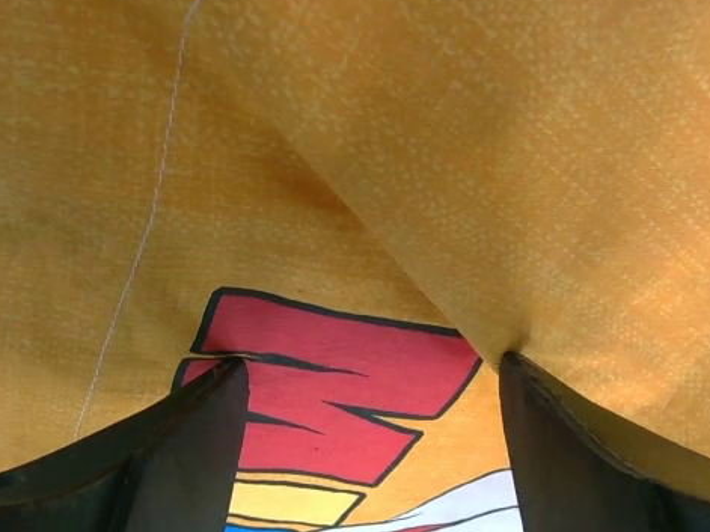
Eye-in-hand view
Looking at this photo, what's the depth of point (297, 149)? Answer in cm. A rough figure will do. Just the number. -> 11
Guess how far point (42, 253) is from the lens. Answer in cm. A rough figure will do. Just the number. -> 11
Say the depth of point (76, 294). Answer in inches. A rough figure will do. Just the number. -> 5
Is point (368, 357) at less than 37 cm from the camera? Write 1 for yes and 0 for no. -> 1
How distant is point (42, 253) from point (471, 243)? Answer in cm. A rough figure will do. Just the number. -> 8
